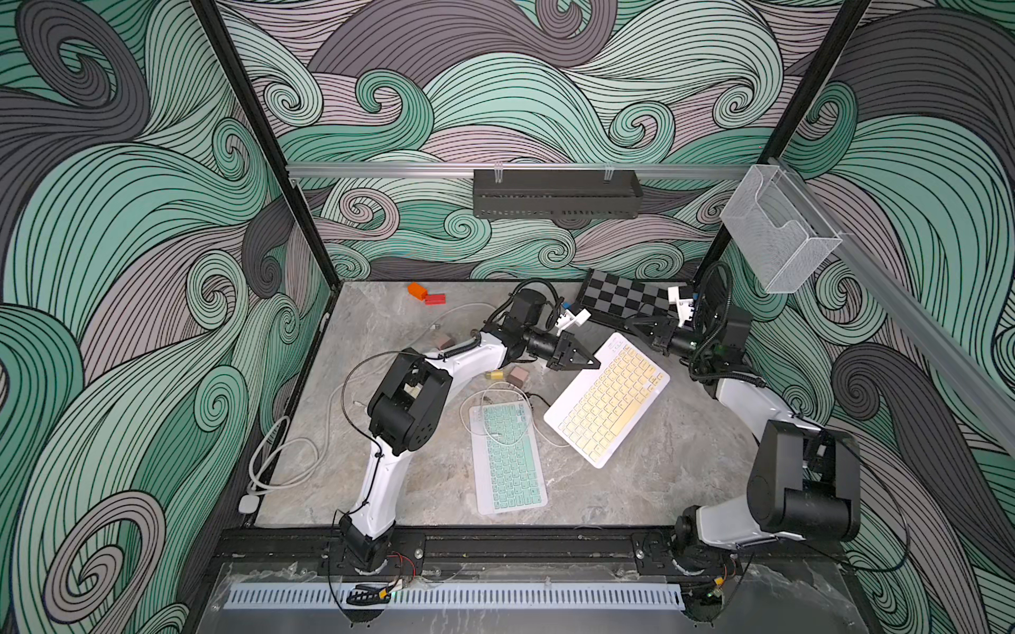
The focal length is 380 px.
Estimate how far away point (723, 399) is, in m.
0.629
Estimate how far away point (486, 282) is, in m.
1.275
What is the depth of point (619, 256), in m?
1.221
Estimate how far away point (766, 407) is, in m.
0.525
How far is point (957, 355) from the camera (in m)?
0.556
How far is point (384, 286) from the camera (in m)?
1.232
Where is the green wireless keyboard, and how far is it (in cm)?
(510, 475), 85.0 cm
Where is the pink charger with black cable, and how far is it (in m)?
(517, 376), 0.993 m
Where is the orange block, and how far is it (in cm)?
(415, 289), 121.0 cm
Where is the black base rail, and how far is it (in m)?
(799, 553), 0.762 m
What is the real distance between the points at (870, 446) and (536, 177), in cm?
87.2
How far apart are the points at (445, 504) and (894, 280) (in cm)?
92.9
